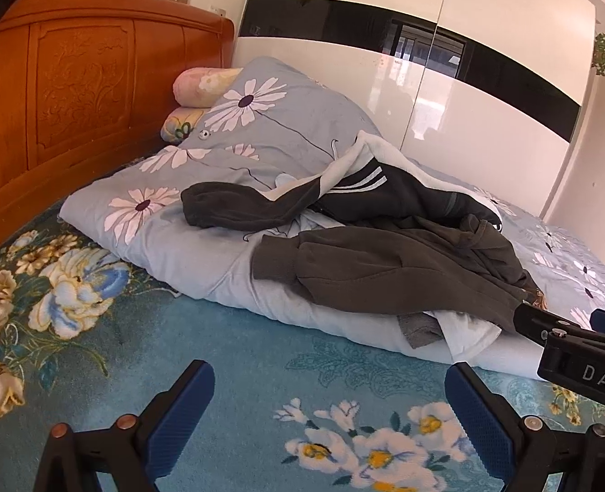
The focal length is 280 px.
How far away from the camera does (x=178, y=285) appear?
35.2 centimetres

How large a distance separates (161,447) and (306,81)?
0.96 metres

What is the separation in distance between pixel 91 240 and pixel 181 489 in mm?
454

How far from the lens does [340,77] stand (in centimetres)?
133.2

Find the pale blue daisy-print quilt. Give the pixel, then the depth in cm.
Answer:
(273, 124), 70.5 cm

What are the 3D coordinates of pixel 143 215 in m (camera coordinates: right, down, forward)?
(-0.251, -0.054, 0.388)

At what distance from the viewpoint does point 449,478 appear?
0.596 feet

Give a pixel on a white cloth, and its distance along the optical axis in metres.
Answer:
(463, 332), 0.268 metres

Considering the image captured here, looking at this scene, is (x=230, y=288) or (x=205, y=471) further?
(x=230, y=288)

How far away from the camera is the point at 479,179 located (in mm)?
1381

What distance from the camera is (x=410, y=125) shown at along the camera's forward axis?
136.7 centimetres

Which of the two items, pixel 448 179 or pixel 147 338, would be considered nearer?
pixel 147 338

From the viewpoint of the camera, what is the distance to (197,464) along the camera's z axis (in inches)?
7.20

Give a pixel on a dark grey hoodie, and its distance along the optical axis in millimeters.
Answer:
[394, 269], 327 millimeters

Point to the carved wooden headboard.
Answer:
(72, 92)

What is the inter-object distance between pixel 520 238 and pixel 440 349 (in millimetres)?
680

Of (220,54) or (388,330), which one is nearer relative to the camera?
(388,330)

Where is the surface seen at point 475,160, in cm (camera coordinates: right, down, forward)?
(98.0, -53.0, 134.0)

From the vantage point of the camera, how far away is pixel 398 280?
1.042ft

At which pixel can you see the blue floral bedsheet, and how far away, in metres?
(241, 369), 0.283 metres

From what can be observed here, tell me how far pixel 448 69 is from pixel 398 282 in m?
4.60

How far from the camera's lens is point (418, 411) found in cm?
25.7
